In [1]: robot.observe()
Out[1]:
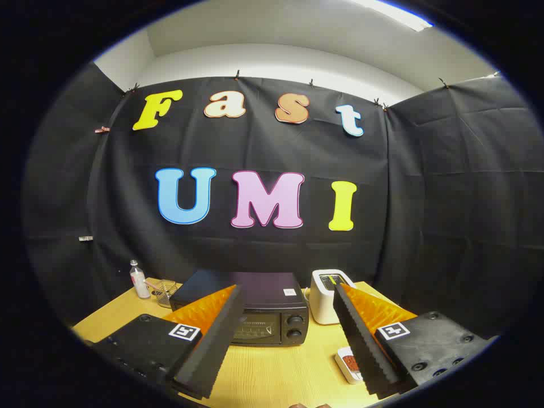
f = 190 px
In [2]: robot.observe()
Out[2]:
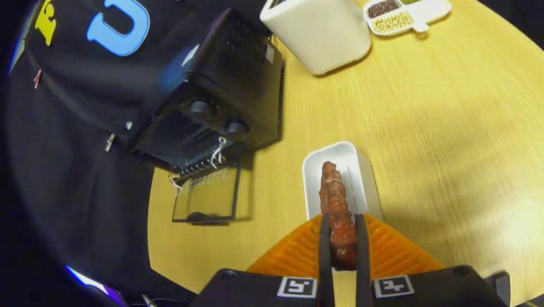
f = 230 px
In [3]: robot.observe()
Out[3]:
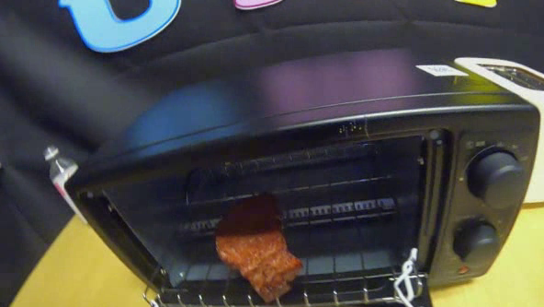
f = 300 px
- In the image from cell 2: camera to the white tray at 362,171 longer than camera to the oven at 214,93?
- no
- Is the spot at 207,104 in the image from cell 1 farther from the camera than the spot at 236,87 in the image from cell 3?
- yes
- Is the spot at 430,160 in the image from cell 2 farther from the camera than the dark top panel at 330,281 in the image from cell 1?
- no
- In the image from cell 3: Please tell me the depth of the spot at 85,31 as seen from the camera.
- 59.9 cm
